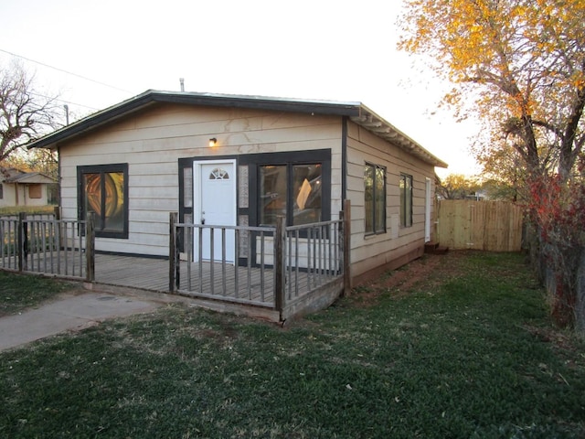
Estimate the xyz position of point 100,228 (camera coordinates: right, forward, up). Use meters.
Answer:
(-4.13, 8.58, -0.19)

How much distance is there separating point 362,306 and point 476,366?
2285mm

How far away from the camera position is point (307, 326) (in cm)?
453

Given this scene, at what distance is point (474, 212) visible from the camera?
13648mm

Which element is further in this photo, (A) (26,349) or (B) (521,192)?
(B) (521,192)

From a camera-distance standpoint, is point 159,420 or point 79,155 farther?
point 79,155

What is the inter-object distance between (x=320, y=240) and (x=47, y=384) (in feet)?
11.0

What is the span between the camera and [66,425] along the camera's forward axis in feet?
7.86

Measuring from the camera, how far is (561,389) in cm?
297

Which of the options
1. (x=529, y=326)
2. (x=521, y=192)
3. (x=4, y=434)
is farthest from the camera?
(x=521, y=192)

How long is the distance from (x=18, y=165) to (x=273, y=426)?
3743 cm

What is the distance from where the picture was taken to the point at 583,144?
7.26 m

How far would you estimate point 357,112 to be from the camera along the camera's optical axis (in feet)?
18.2

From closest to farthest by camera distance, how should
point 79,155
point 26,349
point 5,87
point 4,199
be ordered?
point 26,349 → point 79,155 → point 5,87 → point 4,199

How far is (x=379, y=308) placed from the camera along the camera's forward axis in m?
5.36

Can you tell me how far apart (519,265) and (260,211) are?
6874 millimetres

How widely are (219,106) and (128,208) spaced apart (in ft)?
9.80

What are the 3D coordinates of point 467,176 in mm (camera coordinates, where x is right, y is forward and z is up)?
(10930, 24969, 2711)

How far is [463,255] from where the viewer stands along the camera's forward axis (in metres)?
11.9

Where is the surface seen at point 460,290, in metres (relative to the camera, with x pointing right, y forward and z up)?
(2.73, 6.50, -1.15)

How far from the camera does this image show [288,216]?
6.44 m

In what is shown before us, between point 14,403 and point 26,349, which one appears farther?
point 26,349

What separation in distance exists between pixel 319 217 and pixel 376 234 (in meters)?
1.77
